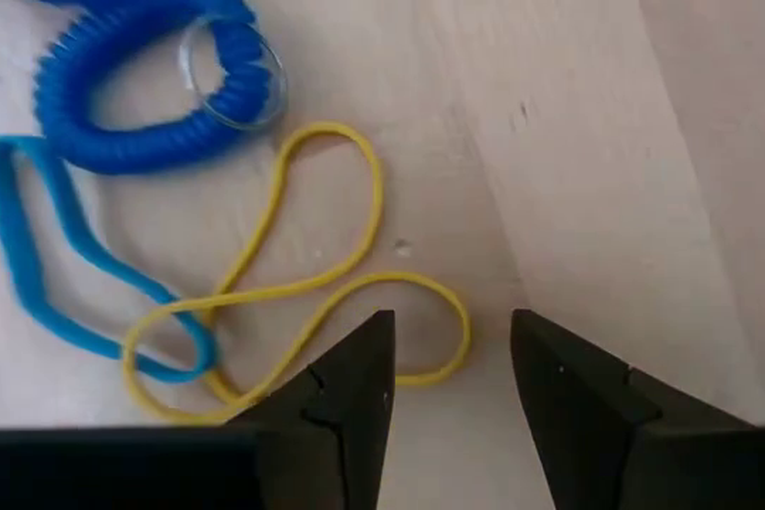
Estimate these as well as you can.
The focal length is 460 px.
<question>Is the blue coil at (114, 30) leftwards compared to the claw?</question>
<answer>yes</answer>
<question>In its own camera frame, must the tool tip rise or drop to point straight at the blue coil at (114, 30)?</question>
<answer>up</answer>
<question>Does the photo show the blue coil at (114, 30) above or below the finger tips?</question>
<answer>above</answer>
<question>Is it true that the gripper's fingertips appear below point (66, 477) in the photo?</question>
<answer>no</answer>
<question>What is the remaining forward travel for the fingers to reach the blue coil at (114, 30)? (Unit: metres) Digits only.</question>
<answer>0.022</answer>
